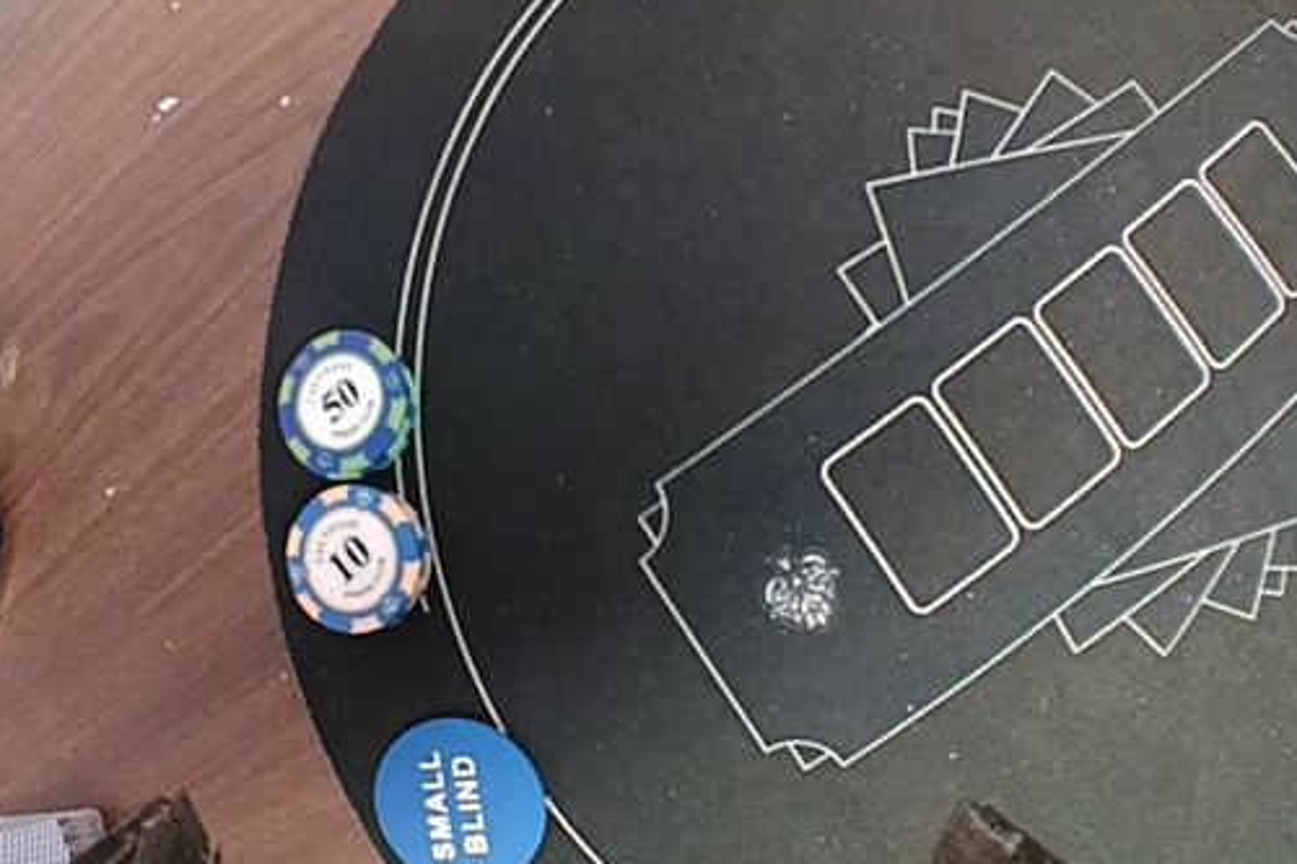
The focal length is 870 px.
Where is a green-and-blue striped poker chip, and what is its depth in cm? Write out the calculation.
Position in the image: (346, 387)
Endpoints: (346, 330), (346, 478)
Size in pixels = 478 − 330 = 148 px
Actual size ≈ 4.1 cm
Depth = focal length × actual size / size in pixels = 870 × 4.1 / 148 = 24.1 cm
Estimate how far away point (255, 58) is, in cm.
28.1
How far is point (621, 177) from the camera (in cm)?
23.6
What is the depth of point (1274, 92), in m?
0.19
